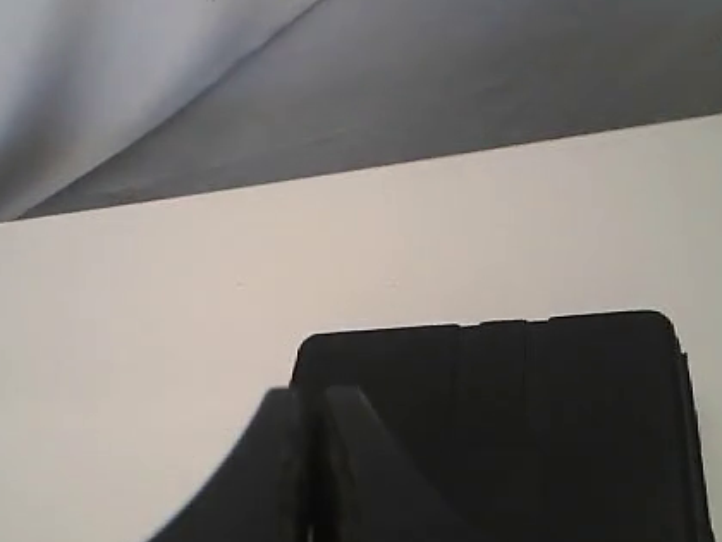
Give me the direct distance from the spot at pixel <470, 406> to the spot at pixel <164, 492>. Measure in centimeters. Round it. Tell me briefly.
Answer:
I'd say 21 centimeters.
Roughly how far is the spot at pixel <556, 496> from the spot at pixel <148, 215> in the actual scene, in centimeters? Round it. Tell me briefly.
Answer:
Straight line: 47 centimeters.
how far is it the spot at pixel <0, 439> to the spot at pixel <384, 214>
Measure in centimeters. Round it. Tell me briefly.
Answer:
33 centimeters
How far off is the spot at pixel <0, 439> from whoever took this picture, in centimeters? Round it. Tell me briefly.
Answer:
The depth is 61 centimeters.
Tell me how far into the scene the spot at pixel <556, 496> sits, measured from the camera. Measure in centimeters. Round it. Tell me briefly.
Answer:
Maybe 40 centimeters.
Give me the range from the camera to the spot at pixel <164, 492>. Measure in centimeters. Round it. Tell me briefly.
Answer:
It's about 54 centimeters away.
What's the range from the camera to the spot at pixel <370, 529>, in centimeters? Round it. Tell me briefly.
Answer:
8 centimeters or so.
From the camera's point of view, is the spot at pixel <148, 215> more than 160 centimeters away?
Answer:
no
